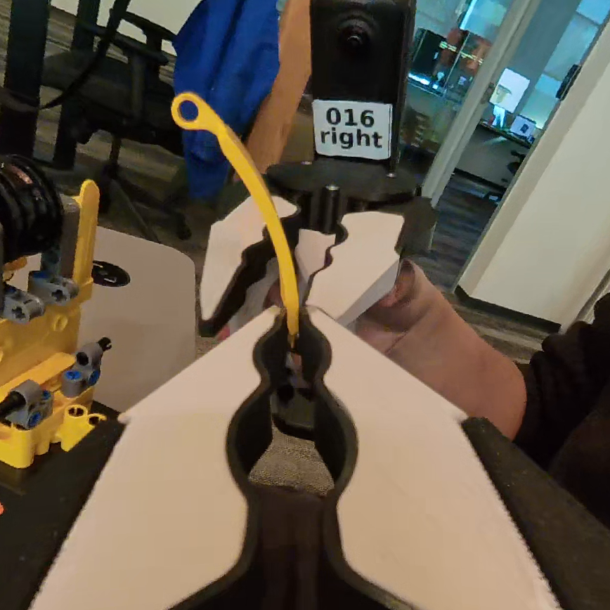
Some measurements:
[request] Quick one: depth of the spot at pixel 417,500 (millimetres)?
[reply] Roughly 78mm.
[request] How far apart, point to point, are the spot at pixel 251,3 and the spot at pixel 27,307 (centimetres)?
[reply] That's roughly 174.8cm.
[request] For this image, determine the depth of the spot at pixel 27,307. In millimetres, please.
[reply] 171mm.
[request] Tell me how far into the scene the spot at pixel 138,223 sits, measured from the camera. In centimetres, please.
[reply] The camera is 215.2cm from the spot at pixel 138,223.
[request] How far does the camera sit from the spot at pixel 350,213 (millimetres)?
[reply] Around 265mm.
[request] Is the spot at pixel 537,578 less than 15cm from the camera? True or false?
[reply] True.
